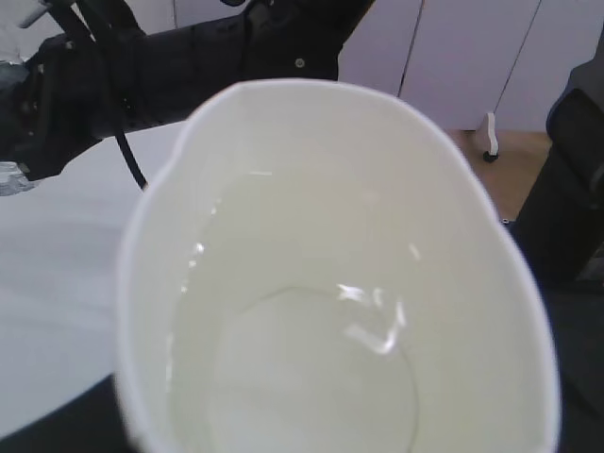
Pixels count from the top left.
What is the depth value of the table near <66, 274> (cm)? Number only.
40.3
Could you figure out which of the point at <499, 23> and the point at <41, 251> is farther away?
point at <499, 23>
From where the camera stands, is the point at <507, 103> or the point at <441, 23> closer?
point at <441, 23>
Find the depth of the point at <1, 361>. [cm] Number only.
34.2
Say how far the point at <441, 23> is from the table near <66, 274>. [cm] Number only.
167.3
What's the camera depth reading for the point at <62, 251> (cm)? Number only.
42.1
What's the distance from my viewpoint to the point at <35, 290> (cm)? Number only.
38.9
